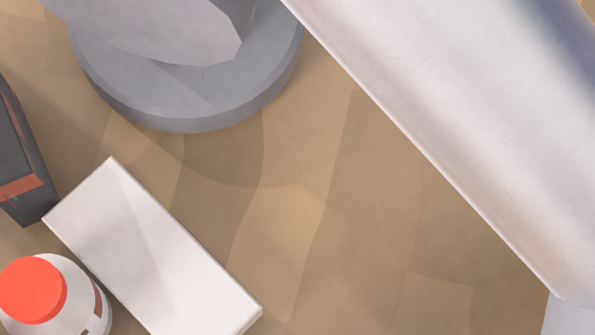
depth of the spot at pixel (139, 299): 50.8 cm
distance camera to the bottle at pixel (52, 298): 43.4 cm
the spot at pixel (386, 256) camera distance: 55.2 cm
